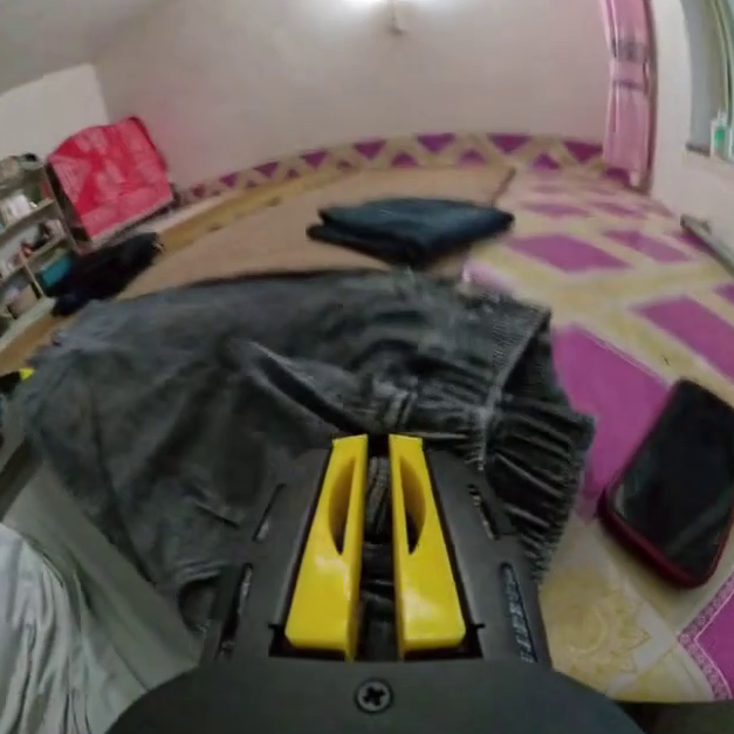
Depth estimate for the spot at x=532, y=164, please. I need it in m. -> 1.63 metres
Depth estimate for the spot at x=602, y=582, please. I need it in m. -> 0.13 metres
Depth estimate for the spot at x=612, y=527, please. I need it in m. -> 0.16 metres
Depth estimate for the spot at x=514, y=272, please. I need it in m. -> 0.46 metres
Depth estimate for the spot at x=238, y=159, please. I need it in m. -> 2.34 metres
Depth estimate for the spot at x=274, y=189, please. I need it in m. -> 1.88 metres
